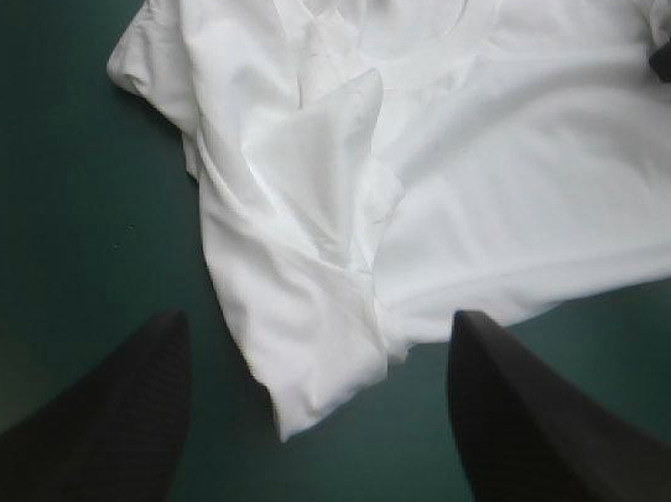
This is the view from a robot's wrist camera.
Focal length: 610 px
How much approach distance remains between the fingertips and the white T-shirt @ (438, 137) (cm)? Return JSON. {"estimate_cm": 27.8}
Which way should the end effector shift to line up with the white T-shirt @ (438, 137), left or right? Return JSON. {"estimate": "right"}
